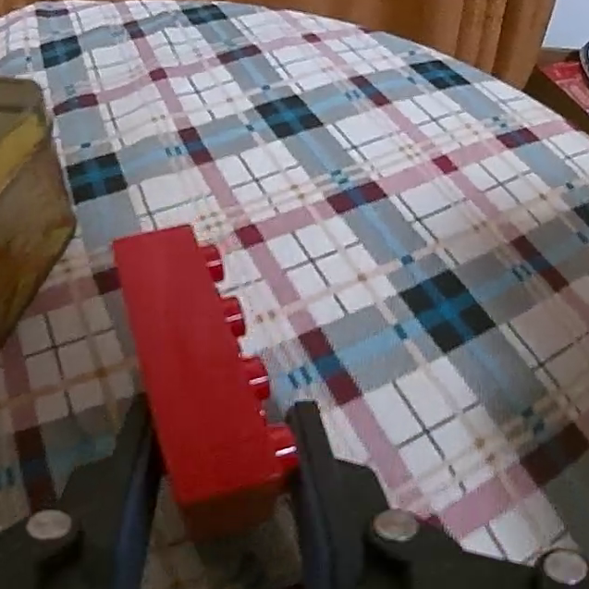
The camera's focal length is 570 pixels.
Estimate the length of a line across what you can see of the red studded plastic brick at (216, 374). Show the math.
Real span ≈ 2.2 cm
Edges: (147, 393), (262, 363)
Span in the image = √((262 − 147)² + (393 − 363)²) = 119 px
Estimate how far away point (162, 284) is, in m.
0.12
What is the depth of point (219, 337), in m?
0.11
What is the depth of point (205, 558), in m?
0.12
